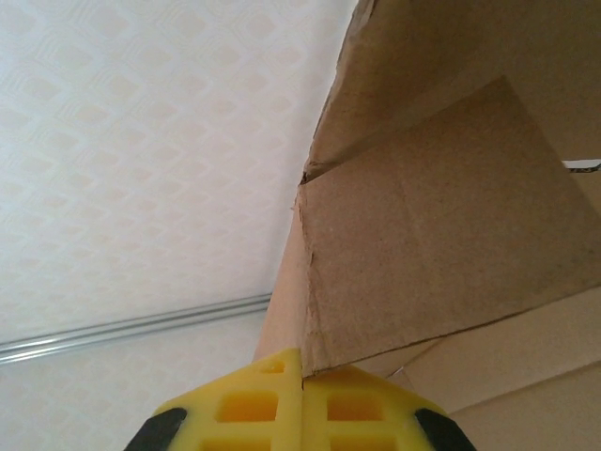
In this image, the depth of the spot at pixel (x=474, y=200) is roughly 7.3 centimeters.
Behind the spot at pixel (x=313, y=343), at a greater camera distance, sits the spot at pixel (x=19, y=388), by 63.4 centimeters.
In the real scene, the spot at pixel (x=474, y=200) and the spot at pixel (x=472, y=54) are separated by 2.9 centimeters, point to point.
